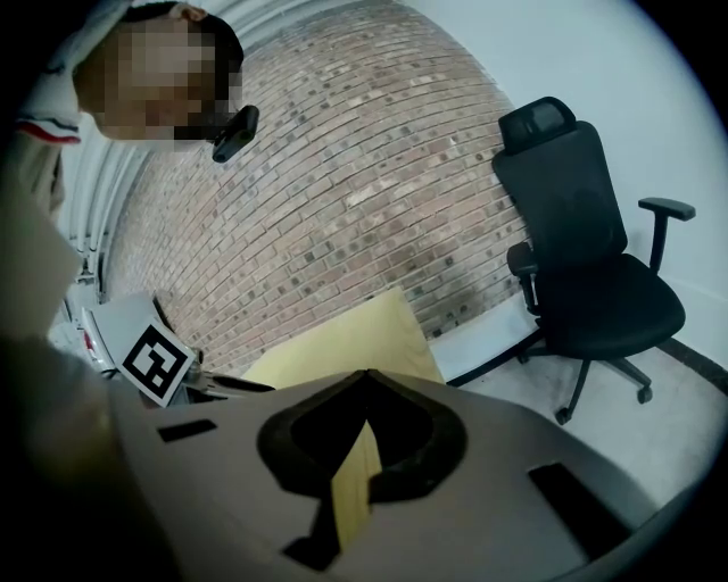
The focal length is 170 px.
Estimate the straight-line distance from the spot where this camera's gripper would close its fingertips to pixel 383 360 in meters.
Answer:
0.15

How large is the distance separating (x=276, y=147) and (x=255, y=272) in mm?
603

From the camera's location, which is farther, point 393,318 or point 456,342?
point 456,342

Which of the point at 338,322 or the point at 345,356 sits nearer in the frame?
the point at 345,356

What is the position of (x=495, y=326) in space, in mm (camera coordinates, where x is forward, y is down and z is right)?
(732, 214, 653)

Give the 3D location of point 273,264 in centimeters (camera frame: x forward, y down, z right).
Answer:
(74.1, -9.5, -43.2)

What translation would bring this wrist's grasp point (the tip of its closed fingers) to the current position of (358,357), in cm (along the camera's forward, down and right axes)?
(17.1, 7.1, -0.5)

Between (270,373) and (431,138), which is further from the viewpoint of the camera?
(431,138)

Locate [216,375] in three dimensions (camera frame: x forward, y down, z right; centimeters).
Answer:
(18.1, 13.0, -21.3)

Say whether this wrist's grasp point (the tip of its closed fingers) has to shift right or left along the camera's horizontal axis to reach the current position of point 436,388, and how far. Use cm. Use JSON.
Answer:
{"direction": "right", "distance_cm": 4.6}

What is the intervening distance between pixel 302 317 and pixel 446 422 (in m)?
0.83

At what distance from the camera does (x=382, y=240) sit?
696 mm

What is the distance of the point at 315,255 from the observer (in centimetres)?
72.4

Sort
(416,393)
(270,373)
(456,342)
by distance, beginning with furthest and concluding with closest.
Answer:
(456,342), (270,373), (416,393)

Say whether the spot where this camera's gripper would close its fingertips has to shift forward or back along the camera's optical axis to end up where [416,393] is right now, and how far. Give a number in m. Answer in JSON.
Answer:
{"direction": "back", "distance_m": 0.032}

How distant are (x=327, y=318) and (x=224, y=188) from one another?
0.85 metres

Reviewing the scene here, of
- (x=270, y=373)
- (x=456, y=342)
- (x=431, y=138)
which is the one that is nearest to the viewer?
(x=270, y=373)

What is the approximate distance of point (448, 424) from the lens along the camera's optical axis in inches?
1.91

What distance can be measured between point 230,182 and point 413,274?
39.40 inches

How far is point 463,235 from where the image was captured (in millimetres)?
670

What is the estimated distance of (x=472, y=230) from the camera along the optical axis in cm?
66.1

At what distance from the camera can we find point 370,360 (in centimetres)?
25.2

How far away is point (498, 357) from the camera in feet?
2.41

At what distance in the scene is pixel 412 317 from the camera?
0.31 metres

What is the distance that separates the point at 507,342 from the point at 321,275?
1010 millimetres

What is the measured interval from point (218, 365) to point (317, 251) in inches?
44.10

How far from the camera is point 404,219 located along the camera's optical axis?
0.67 metres
